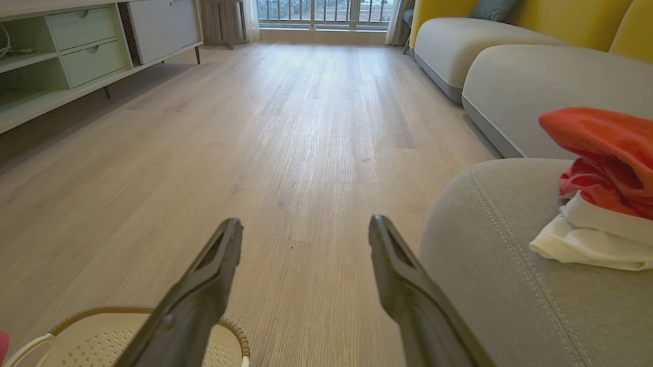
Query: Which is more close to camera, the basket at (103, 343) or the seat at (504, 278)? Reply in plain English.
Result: Weighing the basket at (103, 343) against the seat at (504, 278) for camera distance, the nearer is the seat.
